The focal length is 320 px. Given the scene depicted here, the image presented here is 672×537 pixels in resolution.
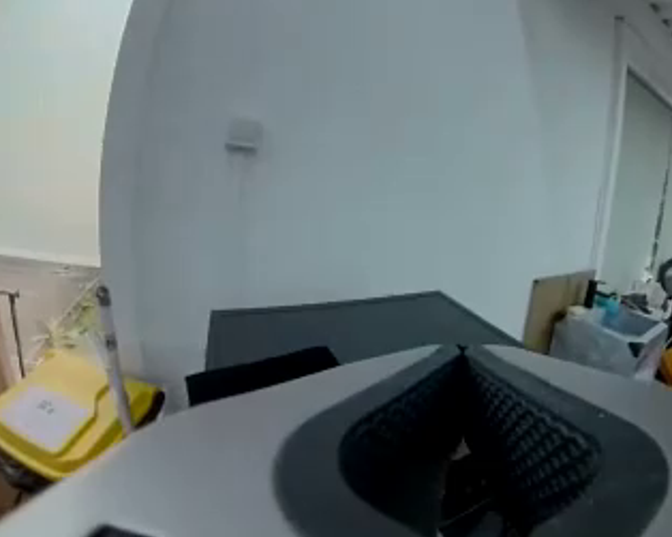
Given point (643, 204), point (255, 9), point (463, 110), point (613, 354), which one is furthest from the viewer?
point (643, 204)

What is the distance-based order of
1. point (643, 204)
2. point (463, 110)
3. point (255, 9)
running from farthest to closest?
point (643, 204), point (463, 110), point (255, 9)

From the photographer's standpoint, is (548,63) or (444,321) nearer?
(444,321)

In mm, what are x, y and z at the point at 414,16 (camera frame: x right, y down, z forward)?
(193, -814, 840)

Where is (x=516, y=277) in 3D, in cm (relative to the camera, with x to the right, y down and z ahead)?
(81.1, 7.1, 135.3)

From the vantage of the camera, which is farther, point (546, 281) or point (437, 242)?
point (546, 281)

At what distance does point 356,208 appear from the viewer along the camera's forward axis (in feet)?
3.384

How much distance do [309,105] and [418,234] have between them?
56.2cm

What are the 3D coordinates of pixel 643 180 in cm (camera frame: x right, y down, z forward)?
(246.0, -61.9, 177.9)

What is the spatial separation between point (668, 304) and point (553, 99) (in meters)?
2.526

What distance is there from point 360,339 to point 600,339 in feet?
4.327

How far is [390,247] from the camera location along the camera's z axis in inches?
43.72

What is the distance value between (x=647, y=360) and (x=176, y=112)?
2.134m

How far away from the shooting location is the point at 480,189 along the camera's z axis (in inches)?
44.71

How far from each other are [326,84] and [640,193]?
2674 mm

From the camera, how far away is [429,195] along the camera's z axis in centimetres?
108.5

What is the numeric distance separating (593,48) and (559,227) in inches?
40.66

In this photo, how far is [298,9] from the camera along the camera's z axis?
0.773 meters

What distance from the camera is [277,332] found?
70.9 centimetres

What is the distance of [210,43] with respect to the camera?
0.766m

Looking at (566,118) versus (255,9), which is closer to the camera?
(255,9)

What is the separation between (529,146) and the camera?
1140 mm

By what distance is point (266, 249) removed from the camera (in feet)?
3.283
